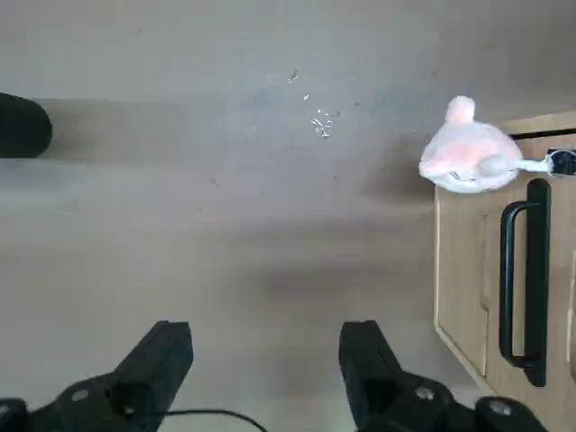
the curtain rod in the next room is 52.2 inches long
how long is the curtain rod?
52.2 inches

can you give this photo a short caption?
plush toy by a wooden cabinet

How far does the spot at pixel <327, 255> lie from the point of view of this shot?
Close to 0.591 meters.

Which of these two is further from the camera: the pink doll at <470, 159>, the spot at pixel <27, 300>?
The spot at pixel <27, 300> is further.

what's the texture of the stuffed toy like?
soft and fuzzy

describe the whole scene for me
a view down onto a plain greyish surface, with a pink and white plush toy on the right next to a light wooden piece that has a black handle. a dark rounded object pokes in from the left edge, and there are some small shiny marks near the top middle. two black gripper fingers reach in from the bottom.

